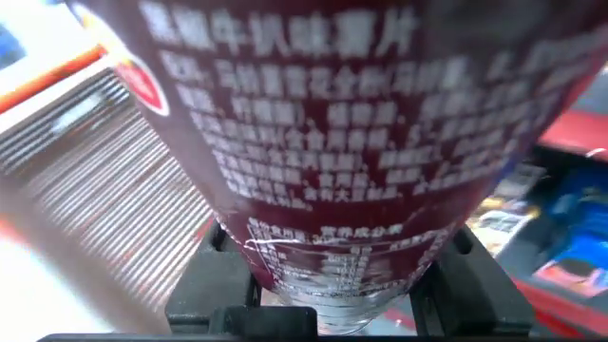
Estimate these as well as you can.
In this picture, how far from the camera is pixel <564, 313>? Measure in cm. 64.3
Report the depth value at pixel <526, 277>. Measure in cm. 66.0
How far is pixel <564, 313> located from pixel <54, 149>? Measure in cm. 98.2
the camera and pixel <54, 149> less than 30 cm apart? Nope
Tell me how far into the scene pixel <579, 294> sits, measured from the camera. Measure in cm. 63.2
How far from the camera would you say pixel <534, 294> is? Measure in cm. 65.7
